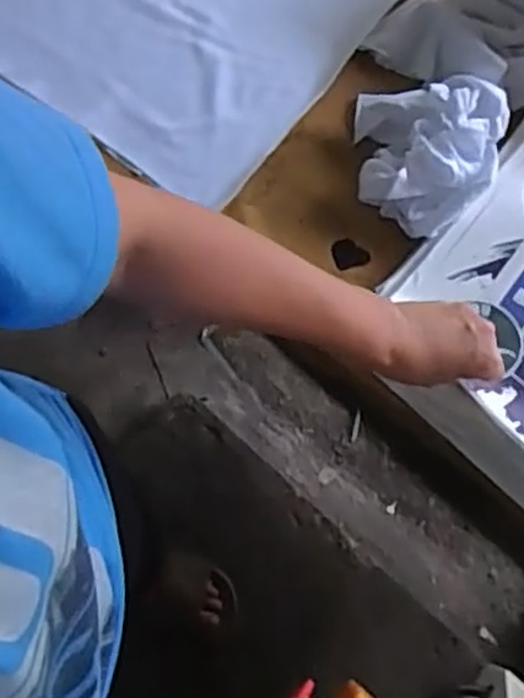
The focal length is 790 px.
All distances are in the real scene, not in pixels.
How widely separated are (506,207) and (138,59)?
1.295 feet

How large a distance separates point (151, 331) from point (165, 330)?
2.5cm

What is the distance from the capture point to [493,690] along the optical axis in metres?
0.522

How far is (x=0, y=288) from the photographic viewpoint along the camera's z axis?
268 millimetres

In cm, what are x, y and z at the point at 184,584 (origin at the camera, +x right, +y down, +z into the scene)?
(-11.8, 35.2, 125.2)

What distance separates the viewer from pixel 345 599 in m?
1.281

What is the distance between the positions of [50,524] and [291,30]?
2.133ft

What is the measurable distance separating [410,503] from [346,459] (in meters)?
0.129

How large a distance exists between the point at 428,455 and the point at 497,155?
77.8cm

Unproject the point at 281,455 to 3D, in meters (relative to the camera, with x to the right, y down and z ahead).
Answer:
(0.033, 0.178, 1.391)

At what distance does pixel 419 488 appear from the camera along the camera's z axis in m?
1.407

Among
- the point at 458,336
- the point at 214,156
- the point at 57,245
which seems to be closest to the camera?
the point at 57,245

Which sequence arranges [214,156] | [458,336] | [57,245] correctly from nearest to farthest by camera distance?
[57,245] < [458,336] < [214,156]

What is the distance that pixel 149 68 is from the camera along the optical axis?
780 millimetres

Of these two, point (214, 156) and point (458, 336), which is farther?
point (214, 156)

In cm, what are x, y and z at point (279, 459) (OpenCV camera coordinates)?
(2.9, 18.4, 138.7)

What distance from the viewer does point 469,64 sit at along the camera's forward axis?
0.742m

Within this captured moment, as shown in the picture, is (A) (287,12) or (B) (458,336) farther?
(A) (287,12)

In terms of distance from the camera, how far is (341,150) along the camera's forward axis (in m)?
0.757

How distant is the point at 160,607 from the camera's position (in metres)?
1.249

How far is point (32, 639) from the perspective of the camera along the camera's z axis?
29.7 cm

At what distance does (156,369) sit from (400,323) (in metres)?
0.931
